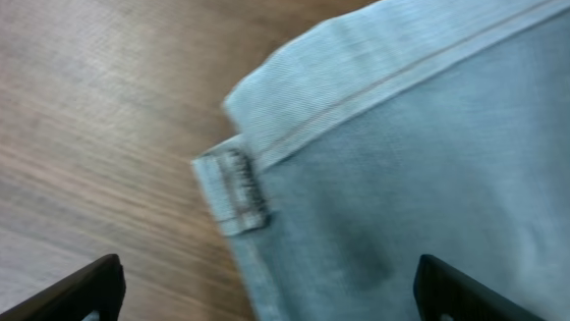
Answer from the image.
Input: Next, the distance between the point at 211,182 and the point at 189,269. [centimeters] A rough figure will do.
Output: 4 centimeters
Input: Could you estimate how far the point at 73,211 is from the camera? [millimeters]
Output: 140 millimeters
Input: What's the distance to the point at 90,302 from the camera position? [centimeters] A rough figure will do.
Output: 8 centimeters
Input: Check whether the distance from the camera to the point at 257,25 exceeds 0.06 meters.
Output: yes
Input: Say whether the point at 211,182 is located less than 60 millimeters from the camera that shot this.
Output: no
